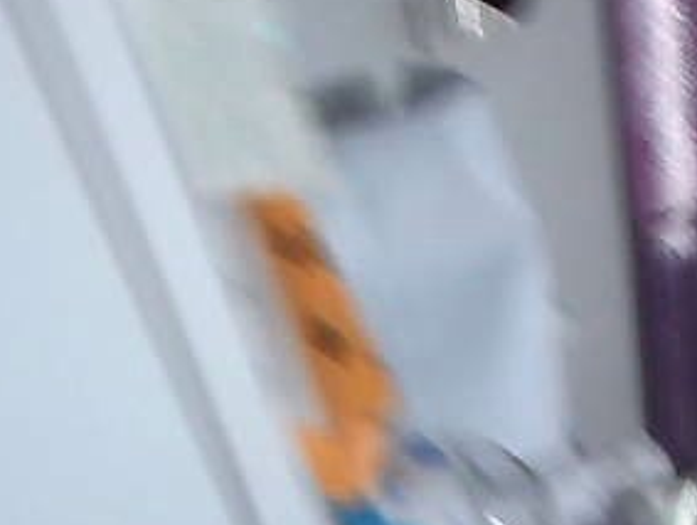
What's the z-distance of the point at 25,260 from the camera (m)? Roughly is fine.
0.24 meters
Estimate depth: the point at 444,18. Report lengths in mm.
1005 millimeters
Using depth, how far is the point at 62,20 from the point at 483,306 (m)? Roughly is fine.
0.48 meters
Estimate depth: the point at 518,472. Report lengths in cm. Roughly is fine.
53 centimeters
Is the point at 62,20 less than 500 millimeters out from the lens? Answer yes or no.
yes
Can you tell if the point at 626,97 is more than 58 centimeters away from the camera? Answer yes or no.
yes
